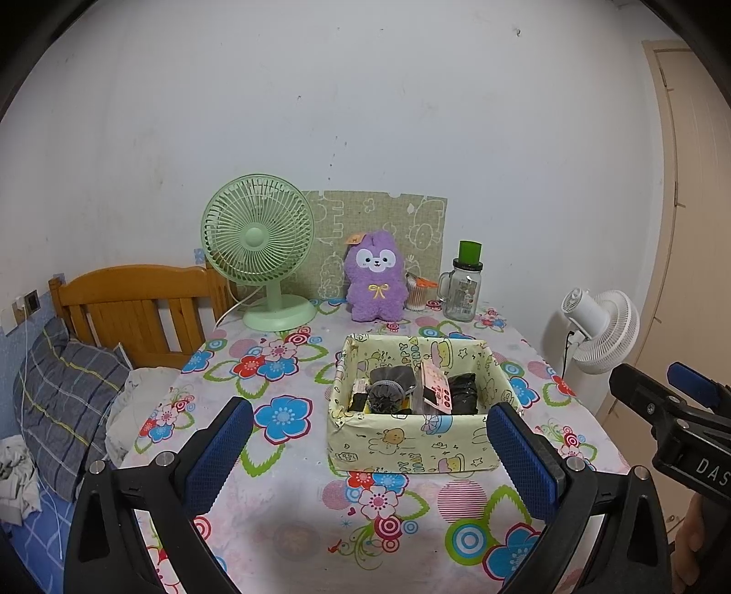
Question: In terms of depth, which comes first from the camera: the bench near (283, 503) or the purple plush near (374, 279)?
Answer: The bench is closer to the camera.

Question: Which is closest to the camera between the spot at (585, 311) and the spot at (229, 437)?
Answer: I'd say the spot at (229, 437).

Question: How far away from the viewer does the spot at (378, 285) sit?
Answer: About 62.5 centimeters.

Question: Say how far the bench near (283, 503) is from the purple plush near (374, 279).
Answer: Estimated: 48.9 centimeters.

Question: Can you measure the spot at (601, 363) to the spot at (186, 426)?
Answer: roughly 100.2 centimeters

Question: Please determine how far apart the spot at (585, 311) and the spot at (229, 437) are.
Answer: My estimate is 89.2 centimeters.

